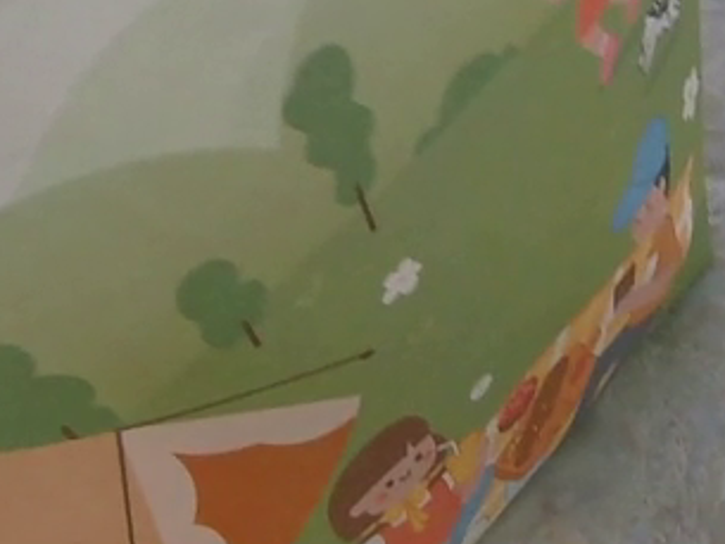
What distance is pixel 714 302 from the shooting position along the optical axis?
0.976 ft

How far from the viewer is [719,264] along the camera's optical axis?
0.305 meters

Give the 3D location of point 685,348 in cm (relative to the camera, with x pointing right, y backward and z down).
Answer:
(9.9, -29.2, 2.3)

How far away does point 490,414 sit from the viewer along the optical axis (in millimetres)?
214

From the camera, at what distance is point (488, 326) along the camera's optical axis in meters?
0.194

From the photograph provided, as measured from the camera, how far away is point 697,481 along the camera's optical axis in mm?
267

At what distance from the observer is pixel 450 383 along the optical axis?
193 mm

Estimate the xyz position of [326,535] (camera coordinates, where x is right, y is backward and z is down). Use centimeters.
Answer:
(-0.7, -19.1, 5.2)

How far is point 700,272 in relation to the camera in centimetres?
29.9

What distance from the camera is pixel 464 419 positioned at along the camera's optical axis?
0.205 meters

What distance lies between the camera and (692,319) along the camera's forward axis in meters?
0.296

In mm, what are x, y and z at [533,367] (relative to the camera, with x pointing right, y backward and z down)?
(39, -218, 21)
